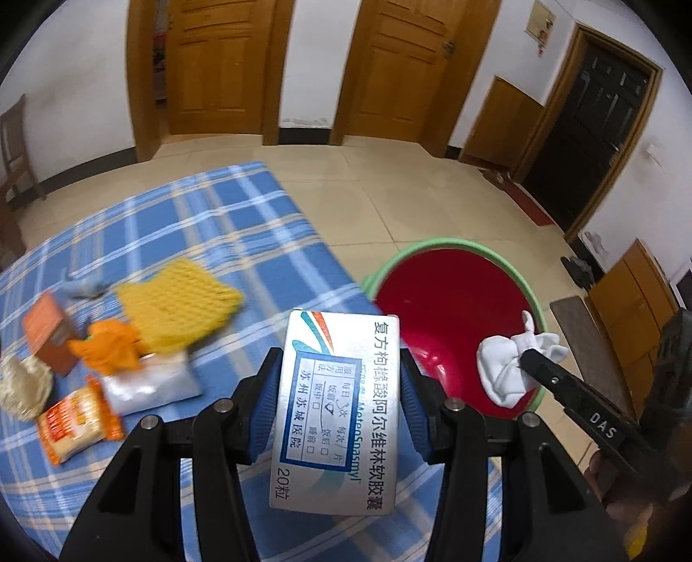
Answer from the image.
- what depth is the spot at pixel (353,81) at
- around 1312 millimeters
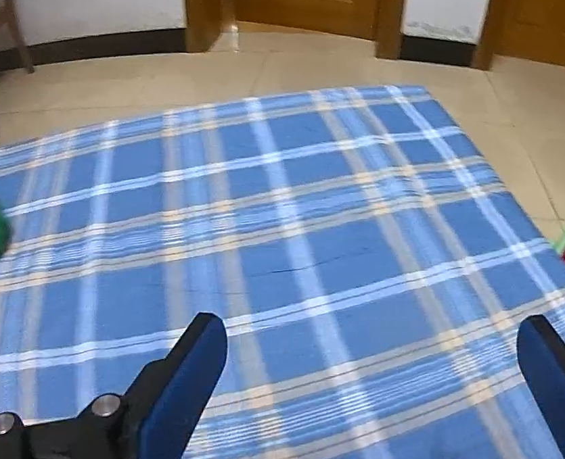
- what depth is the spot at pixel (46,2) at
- around 1669 millimeters
